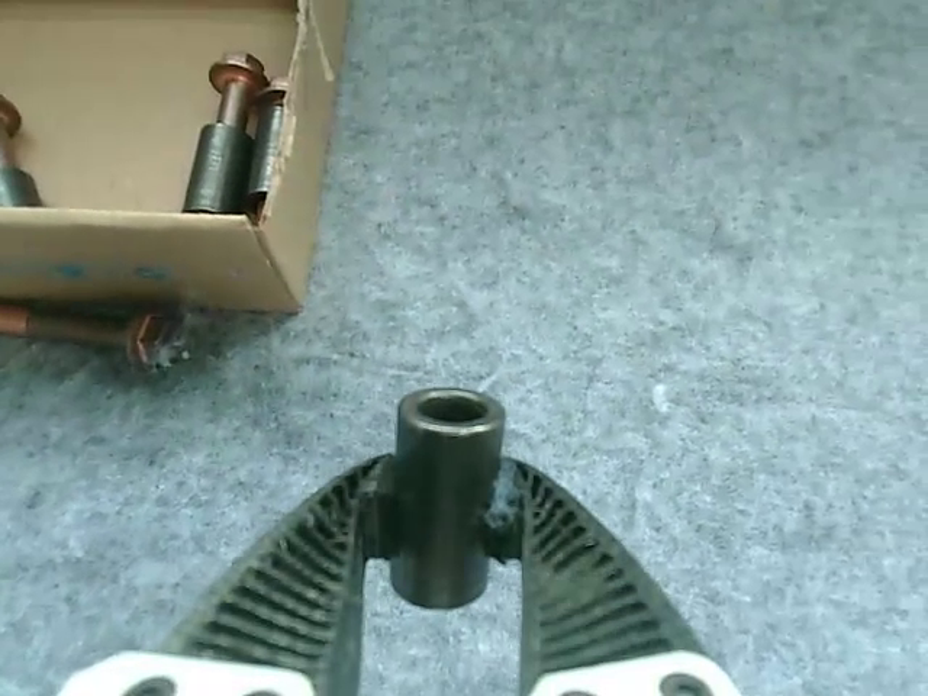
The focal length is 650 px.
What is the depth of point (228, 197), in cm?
21.5
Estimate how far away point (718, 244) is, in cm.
22.6
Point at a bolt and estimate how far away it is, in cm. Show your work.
Pixel: (237, 76)
Edges: (233, 52), (246, 125)
Span in the image = √((246 - 233)² + (125 - 52)²) = 74 px
Physical span ≈ 2.6 cm
Depth = focal length · physical span / span in the image = 650 · 2.6 / 74 = 22.8 cm
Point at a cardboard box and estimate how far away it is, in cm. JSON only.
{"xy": [105, 79], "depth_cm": 25.1}
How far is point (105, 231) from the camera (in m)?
0.170
